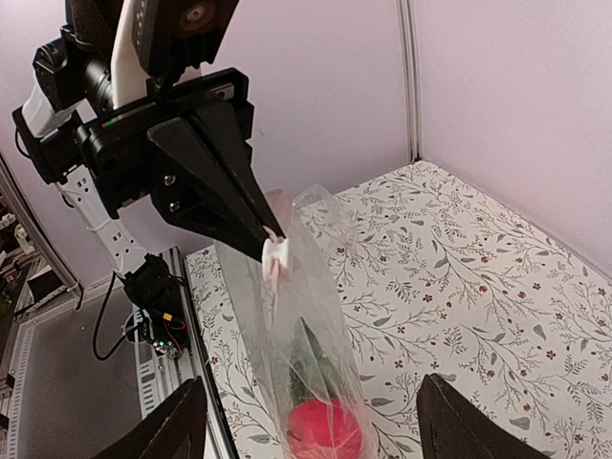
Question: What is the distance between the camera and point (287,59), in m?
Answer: 0.657m.

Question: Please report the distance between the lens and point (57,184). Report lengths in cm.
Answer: 38.1cm.

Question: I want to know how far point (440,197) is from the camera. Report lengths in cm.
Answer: 74.3cm.

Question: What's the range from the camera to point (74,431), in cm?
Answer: 40.1cm.

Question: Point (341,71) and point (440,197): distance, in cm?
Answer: 38.7cm.

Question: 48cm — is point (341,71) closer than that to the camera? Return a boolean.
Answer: False

